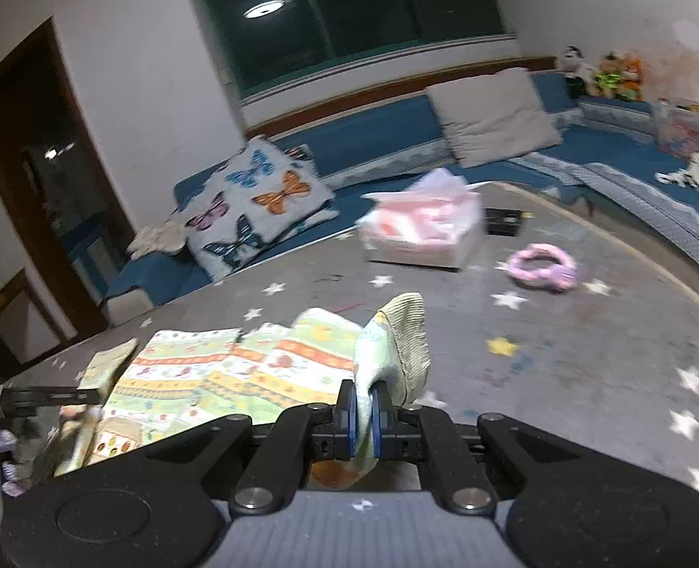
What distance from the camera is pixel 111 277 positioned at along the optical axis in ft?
9.869

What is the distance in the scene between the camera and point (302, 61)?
2.229 m

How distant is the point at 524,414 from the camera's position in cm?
21.7

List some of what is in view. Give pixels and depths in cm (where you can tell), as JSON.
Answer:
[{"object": "pink ring toy", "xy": [541, 267]}, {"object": "jacket", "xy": [242, 369], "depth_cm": 33.5}, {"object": "pink tissue box", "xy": [422, 234], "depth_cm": 38.4}]

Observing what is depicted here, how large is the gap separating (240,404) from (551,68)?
2684mm

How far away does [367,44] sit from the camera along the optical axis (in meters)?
2.231

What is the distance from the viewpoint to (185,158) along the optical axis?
1.785 meters

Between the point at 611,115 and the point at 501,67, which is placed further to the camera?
the point at 501,67

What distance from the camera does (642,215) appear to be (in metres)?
0.915

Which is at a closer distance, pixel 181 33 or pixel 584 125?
pixel 181 33

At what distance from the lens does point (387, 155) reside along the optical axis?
179.5cm

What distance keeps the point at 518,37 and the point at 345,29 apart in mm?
1284

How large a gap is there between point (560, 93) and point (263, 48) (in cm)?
192.3

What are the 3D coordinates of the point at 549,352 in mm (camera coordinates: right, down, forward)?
(153, 51, 251)

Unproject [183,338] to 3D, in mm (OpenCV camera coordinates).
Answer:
(-213, 68, 437)

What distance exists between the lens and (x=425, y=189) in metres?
0.396

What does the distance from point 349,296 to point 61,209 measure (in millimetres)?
4063
